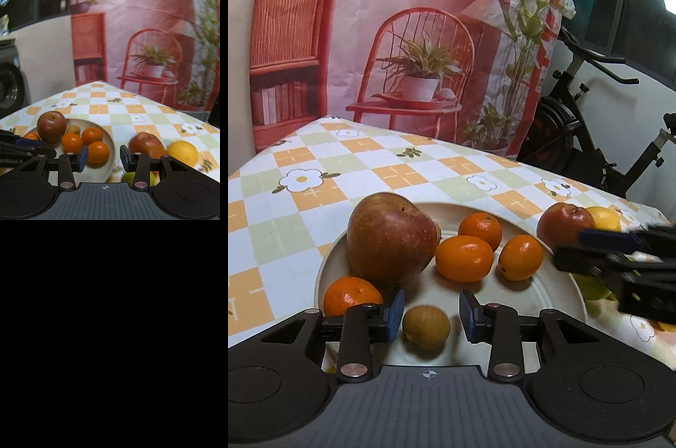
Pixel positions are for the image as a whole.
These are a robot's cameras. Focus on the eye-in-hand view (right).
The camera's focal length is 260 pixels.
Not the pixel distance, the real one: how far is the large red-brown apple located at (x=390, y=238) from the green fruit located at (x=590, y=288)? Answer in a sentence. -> A string stretched from the large red-brown apple located at (x=390, y=238) to the green fruit located at (x=590, y=288) would measure 17.9 cm.
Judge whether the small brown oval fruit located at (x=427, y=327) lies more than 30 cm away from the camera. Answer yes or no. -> no
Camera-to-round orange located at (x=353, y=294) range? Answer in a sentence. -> In camera coordinates, the round orange located at (x=353, y=294) has a depth of 13.4 cm.
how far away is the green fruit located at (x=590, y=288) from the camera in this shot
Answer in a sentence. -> From the viewpoint of this photo, the green fruit located at (x=590, y=288) is 20.6 cm away.
